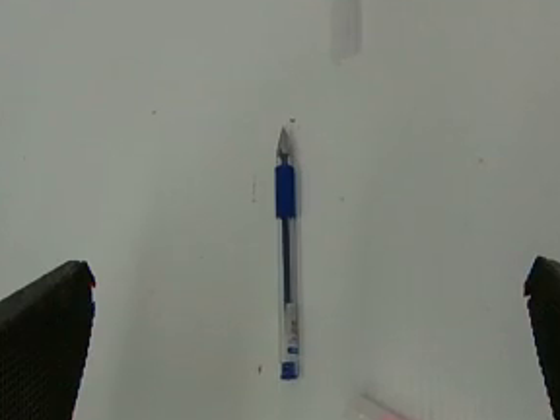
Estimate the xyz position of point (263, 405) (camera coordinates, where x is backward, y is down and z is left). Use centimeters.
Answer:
(-38.4, 9.7, 0.8)

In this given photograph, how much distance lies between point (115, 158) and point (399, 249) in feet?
0.677

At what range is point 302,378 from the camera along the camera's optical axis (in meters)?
0.378

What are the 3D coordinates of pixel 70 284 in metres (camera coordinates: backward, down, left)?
(-0.139, 0.013, 0.037)

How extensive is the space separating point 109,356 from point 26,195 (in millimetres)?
141

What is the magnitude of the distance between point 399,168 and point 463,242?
53 millimetres

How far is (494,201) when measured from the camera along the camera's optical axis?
13.97 inches

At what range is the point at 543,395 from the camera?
319 mm

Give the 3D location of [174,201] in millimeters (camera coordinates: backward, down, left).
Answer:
(-453, -6, 62)

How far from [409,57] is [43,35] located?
295mm

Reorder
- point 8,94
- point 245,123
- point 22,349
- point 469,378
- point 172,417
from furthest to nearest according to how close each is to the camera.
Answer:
point 8,94
point 245,123
point 172,417
point 469,378
point 22,349

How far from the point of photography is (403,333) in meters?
0.358

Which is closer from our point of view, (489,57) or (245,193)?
(489,57)

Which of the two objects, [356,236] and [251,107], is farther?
[251,107]

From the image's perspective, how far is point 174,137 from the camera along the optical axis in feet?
1.535

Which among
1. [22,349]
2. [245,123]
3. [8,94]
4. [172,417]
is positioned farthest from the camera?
[8,94]

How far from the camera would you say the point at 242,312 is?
1.334ft

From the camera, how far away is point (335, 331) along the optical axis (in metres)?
0.377

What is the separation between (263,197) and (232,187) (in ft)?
0.074

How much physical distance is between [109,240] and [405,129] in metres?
0.195

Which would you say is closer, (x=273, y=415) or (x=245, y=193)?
(x=273, y=415)

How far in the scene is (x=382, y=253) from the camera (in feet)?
1.234

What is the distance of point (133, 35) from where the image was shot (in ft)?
1.686
